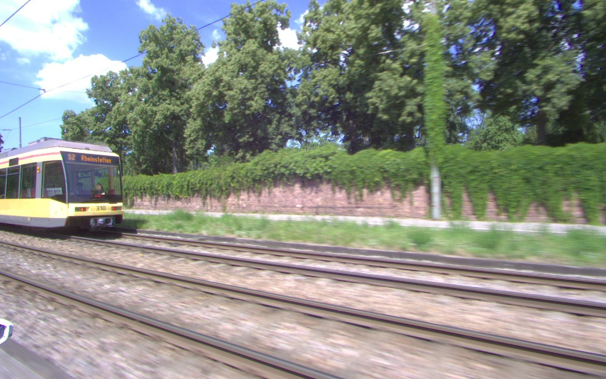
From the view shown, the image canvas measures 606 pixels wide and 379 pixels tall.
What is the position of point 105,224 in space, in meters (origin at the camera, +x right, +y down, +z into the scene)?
(-6.64, 1.14, 11.25)

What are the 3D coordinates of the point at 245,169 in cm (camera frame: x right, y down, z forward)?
(-361, -118, 2082)

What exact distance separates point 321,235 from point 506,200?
25.9ft

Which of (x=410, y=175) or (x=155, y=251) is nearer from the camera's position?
(x=155, y=251)

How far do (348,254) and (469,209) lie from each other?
776 cm

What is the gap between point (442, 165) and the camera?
13.4 metres

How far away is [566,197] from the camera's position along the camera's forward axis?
1153cm

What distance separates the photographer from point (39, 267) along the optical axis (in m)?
7.42

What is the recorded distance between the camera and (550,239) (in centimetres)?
707

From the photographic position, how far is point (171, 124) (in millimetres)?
32533

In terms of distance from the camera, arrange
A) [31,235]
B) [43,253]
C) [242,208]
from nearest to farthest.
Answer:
[43,253], [31,235], [242,208]

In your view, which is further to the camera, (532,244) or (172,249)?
(172,249)

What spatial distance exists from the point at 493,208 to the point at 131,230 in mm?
14567

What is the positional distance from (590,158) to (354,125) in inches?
693

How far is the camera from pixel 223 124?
82.5ft

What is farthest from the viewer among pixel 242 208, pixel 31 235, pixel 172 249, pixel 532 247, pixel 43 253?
pixel 242 208

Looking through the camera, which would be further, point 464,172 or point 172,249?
point 464,172

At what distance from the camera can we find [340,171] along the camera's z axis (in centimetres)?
1663

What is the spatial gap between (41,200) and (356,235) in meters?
11.1

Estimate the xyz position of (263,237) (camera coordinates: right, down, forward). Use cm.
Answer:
(-120, 139, 1010)

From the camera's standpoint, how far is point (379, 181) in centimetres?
1554

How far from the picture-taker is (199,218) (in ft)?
44.2

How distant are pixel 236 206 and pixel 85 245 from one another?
11.7 metres
